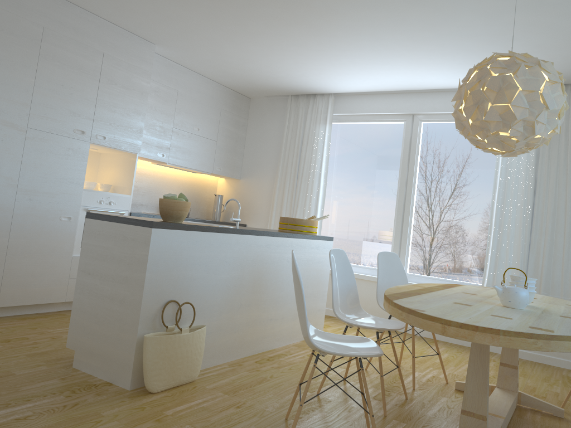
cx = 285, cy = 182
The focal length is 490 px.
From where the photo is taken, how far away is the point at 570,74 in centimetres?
457

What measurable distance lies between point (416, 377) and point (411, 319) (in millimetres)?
1869

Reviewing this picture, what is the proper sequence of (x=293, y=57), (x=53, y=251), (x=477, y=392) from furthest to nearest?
(x=293, y=57)
(x=53, y=251)
(x=477, y=392)

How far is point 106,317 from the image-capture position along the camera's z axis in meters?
2.93

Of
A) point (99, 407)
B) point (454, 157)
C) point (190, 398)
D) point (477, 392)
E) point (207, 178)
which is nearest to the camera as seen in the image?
point (477, 392)

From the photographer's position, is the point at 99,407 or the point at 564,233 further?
the point at 564,233

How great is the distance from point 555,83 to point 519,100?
9.8 inches

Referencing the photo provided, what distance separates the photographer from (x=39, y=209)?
414 centimetres

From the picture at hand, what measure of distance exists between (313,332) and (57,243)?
9.00 ft

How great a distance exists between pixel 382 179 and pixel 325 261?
156 centimetres

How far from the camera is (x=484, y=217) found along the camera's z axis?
5.23m

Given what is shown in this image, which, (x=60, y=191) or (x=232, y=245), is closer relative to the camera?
(x=232, y=245)

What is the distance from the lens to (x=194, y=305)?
10.4ft

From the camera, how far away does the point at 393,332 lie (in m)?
5.30

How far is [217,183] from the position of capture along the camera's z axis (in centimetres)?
702

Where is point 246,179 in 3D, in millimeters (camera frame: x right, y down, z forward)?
(-532, -51, 6780)

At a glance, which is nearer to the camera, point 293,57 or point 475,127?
point 475,127

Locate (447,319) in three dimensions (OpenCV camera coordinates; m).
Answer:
(0.65, 0.55, 1.97)

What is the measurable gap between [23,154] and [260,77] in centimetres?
278

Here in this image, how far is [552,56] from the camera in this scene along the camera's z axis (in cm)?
419

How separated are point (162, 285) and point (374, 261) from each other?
3378 millimetres

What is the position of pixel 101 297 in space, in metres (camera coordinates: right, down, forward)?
(-1.11, 0.69, 2.97)

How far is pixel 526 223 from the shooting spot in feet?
15.8
